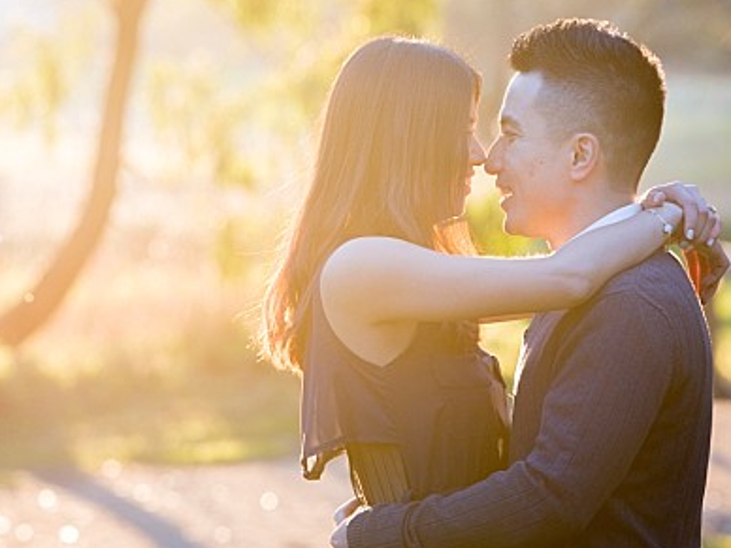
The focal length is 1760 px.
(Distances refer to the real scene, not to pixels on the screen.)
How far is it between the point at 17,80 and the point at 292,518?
23.2ft

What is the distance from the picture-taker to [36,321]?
49.8 feet

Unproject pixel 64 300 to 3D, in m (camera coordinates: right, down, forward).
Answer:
(-2.72, 0.24, 15.77)

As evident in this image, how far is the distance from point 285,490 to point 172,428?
236cm

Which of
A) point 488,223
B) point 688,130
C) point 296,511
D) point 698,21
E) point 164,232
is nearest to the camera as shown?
point 296,511

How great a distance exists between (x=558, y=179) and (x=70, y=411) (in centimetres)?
1103

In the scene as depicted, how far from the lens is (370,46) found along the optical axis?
3.16m

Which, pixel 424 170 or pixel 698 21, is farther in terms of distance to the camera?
pixel 698 21

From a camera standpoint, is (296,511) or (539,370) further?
(296,511)

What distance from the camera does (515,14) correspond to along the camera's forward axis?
38757 millimetres

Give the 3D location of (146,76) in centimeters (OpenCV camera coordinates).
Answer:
(-208, -188, 1663)

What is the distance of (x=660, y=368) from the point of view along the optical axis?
2942mm

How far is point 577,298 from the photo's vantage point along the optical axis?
2979 mm

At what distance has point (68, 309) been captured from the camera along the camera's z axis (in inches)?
651

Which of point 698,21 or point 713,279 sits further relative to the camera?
point 698,21

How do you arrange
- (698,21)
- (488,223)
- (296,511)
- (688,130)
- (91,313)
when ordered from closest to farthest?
1. (296,511)
2. (488,223)
3. (91,313)
4. (698,21)
5. (688,130)

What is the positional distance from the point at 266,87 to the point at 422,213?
1308 centimetres

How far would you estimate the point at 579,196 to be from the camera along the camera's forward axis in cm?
315

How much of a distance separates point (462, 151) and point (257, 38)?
12900 millimetres

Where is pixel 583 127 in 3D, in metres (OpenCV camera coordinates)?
(0.38, -0.26, 3.13)

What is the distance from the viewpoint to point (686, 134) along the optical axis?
5589 centimetres

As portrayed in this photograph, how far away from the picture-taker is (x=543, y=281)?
9.69 feet

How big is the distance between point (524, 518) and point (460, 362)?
371 millimetres
